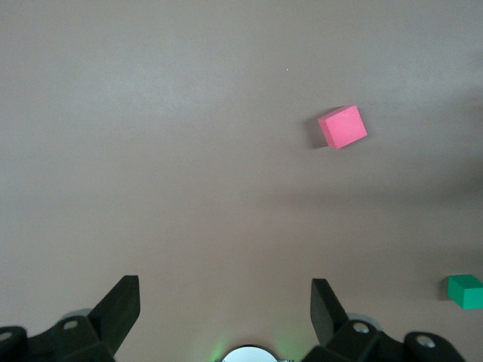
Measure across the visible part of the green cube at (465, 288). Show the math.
Actual span ≈ 7.2 cm
Edge pixels: (465, 274), (465, 308)
Apparent span = 308 - 274 = 34 px
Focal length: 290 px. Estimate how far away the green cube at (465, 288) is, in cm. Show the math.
Depth = focal length * actual span / apparent span = 290 * 7.2 / 34 = 61.4 cm
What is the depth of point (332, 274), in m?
0.656
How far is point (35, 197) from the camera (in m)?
0.635
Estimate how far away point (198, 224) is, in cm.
63.8
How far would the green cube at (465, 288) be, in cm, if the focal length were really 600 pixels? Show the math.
Depth = focal length * actual span / apparent span = 600 * 7.2 / 34 = 127.1 cm
